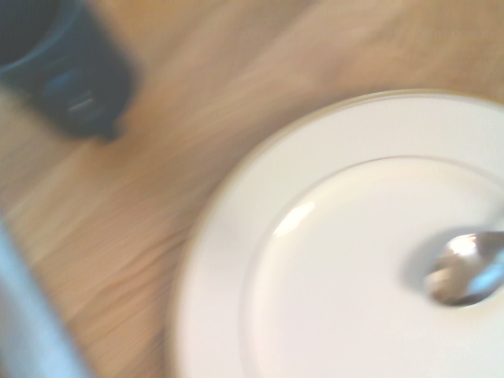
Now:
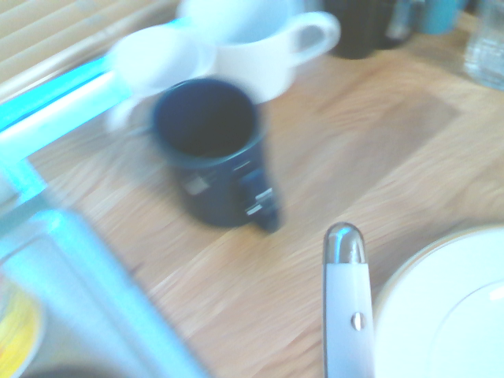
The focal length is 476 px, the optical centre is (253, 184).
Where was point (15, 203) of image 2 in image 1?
out of view
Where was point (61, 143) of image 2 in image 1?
out of view
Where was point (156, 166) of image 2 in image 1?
hidden
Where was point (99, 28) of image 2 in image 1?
out of view
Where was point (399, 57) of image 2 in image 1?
out of view
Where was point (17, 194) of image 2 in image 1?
out of view
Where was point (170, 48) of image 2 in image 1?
out of view
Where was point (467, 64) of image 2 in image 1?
out of view
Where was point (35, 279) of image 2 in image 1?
out of view
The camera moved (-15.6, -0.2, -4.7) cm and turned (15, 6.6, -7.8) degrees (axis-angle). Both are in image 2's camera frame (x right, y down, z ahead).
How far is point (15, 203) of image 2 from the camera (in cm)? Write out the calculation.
In image 1: out of view, so can't triangulate
Estimated depth: about 46.0 cm
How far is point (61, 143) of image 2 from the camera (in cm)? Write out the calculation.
In image 1: out of view, so can't triangulate
Estimated depth: about 50.0 cm
